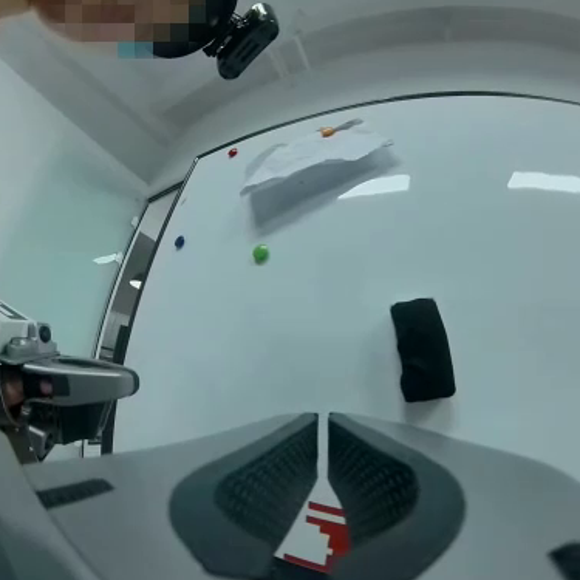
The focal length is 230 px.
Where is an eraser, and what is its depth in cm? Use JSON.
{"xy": [423, 348], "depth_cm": 23.2}
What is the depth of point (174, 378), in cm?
37.5
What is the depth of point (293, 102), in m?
1.444
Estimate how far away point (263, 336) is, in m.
0.345
